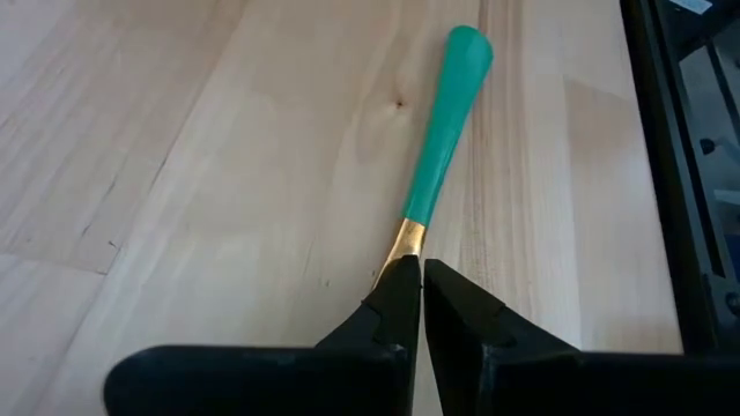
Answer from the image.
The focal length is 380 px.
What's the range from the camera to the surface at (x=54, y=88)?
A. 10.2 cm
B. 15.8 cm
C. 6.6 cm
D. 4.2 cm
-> A
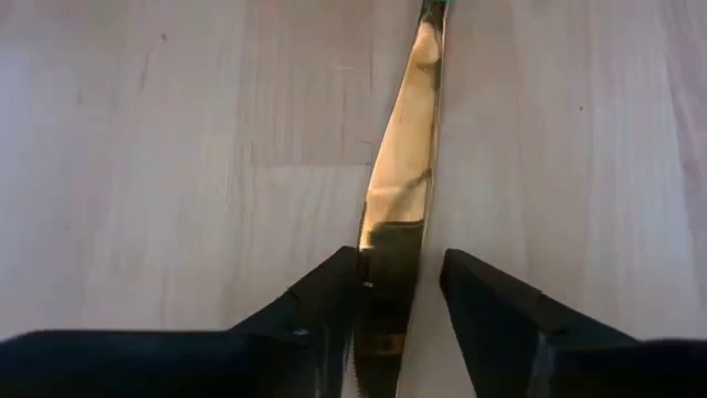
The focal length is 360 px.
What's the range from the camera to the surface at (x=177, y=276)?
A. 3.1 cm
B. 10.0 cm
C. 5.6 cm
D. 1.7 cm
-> B
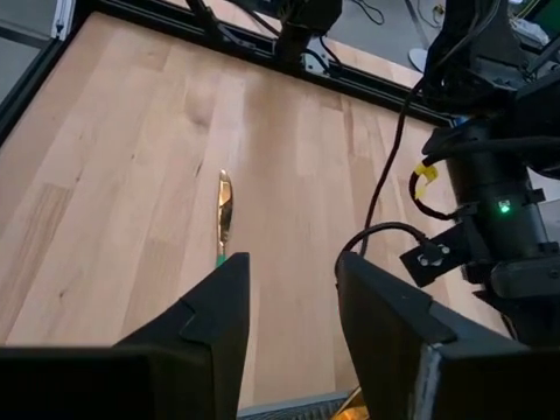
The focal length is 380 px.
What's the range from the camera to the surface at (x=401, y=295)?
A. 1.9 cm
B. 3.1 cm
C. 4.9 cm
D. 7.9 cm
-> D
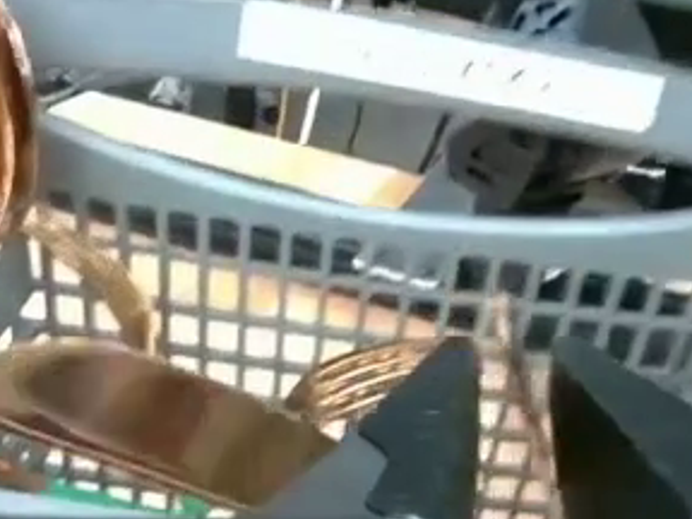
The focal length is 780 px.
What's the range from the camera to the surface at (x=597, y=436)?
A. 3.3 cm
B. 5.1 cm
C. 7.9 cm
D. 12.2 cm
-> C
